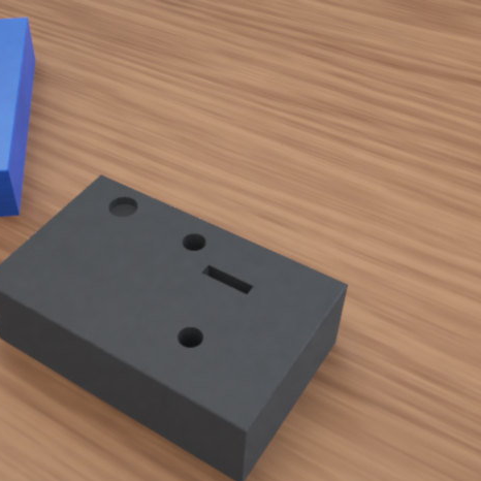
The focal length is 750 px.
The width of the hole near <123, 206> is 13 millimetres.
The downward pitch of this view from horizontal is 45°.
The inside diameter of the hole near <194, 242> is 10 millimetres.
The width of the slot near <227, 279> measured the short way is 5 millimetres.
